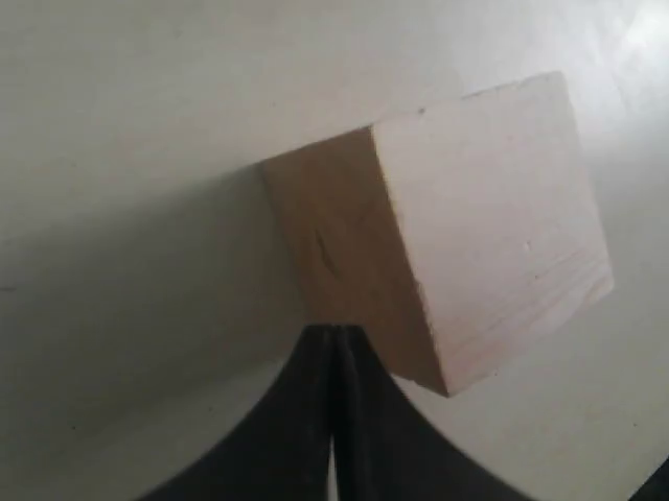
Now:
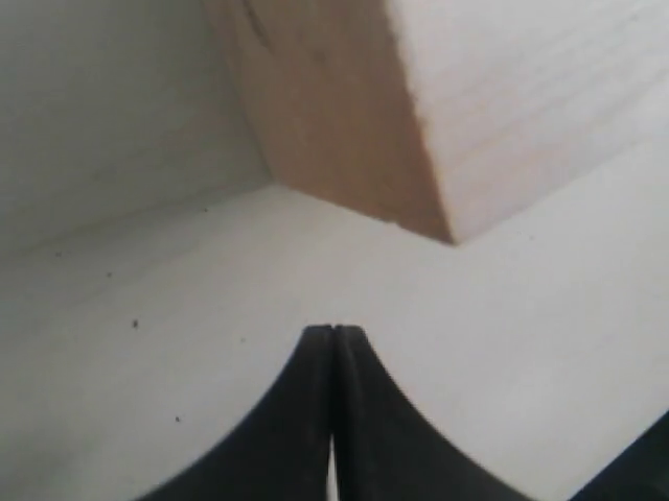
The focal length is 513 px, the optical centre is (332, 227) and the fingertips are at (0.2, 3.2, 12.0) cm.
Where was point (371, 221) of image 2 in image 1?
[399, 378]
